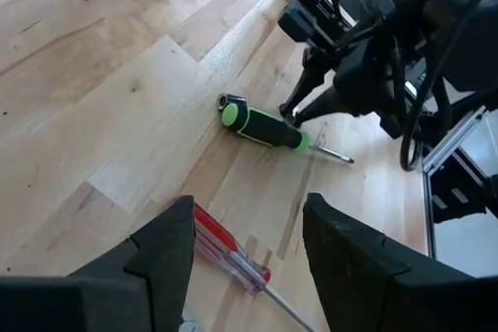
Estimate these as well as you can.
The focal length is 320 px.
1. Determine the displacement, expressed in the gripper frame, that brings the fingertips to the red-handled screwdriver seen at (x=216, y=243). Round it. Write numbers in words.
one centimetre to the left, then eight centimetres down, then ten centimetres forward
